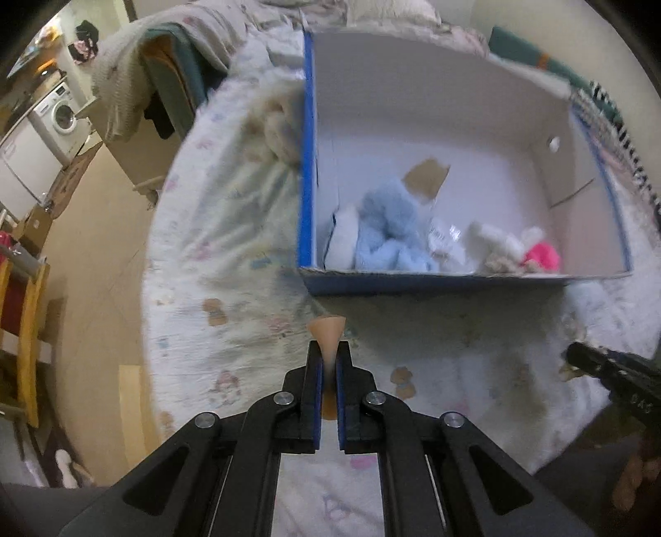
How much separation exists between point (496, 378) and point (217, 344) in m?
0.256

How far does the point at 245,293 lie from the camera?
0.723 feet

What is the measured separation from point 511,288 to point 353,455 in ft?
0.743

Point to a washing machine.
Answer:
(62, 120)

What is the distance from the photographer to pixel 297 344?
20.5 cm

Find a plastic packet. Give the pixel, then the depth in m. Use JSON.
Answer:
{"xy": [443, 240], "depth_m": 0.220}

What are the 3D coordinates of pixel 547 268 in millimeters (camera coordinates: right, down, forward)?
(239, -14, 201)

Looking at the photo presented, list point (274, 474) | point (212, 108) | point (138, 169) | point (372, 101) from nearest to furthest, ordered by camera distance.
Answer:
point (274, 474) < point (372, 101) < point (212, 108) < point (138, 169)

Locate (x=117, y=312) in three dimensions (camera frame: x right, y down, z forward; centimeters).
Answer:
(-80.4, 12.0, 72.5)

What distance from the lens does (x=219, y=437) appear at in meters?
0.058

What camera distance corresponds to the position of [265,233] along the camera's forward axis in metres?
0.244

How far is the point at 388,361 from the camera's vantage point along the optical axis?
20.0 centimetres

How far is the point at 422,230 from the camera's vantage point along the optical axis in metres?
0.211

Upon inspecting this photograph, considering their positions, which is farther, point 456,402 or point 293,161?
point 293,161

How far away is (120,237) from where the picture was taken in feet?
2.772

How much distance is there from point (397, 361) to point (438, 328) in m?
0.050

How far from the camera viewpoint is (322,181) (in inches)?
9.85

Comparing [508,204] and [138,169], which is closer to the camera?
[508,204]
